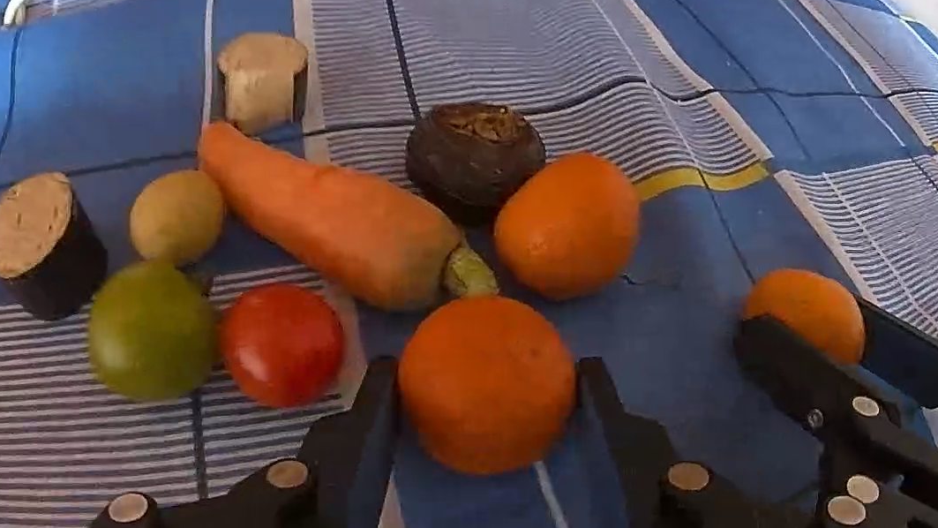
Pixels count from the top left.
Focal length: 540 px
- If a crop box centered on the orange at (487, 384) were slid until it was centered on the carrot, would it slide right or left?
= left
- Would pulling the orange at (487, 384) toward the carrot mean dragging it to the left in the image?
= yes
